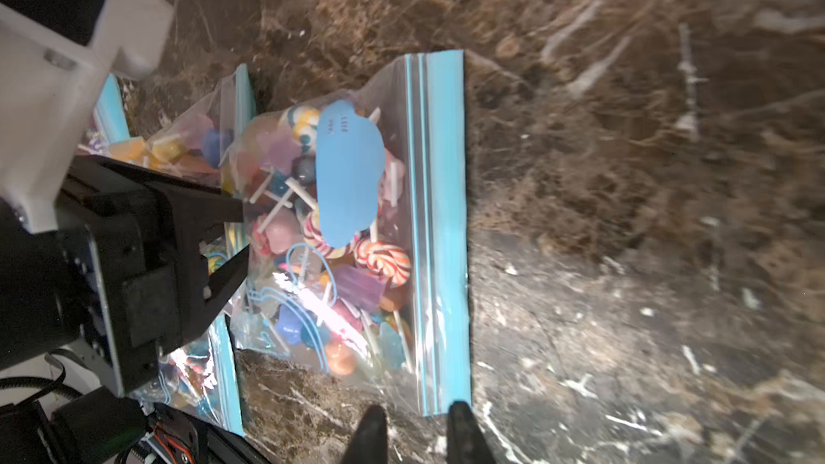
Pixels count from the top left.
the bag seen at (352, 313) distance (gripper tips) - 8.0 centimeters
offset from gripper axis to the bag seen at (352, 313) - left 3.2 centimeters and down 2.3 centimeters
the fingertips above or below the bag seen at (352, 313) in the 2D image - below
